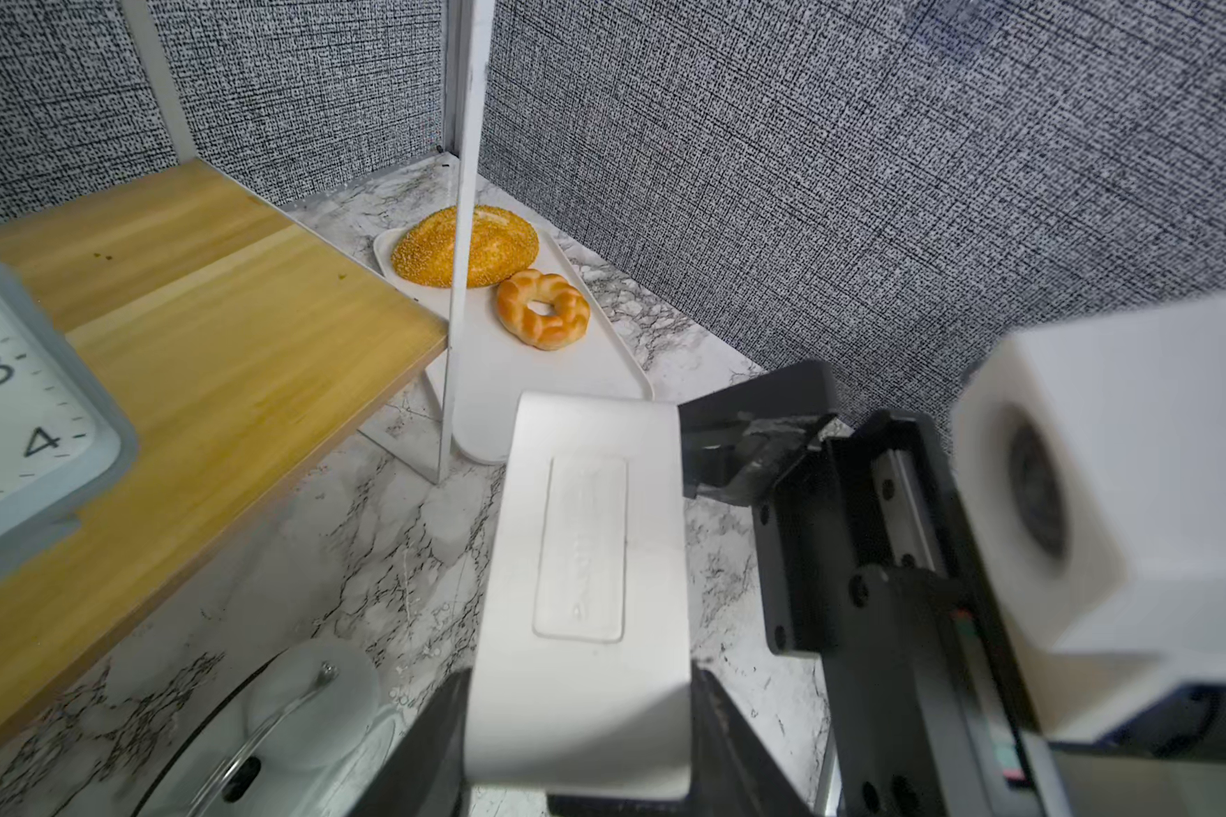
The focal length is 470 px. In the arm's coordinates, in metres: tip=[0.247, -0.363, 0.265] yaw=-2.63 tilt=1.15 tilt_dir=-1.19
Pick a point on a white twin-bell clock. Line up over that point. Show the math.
White twin-bell clock: at (291, 725)
Where the gripper would land: (572, 690)
Error right in the image ≈ -0.076 m
Error up in the image ≈ 0.007 m, ignoring height (the point only appears below the landing spot because of the viewpoint)
Image right, in the arm's axes = (cos(yaw), sin(yaw)) = (cos(-2.63), sin(-2.63)) = (-0.872, -0.490)
Image up, in the arm's axes = (-sin(yaw), cos(yaw)) = (0.490, -0.872)
Move = error right × image right + error up × image up = -0.076 × (-0.872, -0.490) + 0.007 × (0.490, -0.872) = (0.070, 0.031) m
New position = tip + move = (0.247, -0.363) + (0.070, 0.031) = (0.317, -0.332) m
Distance to move = √(0.070² + 0.031²) = 0.077 m
Lined up before moving (within 0.02 m)? 0.077 ≥ 0.02, so no
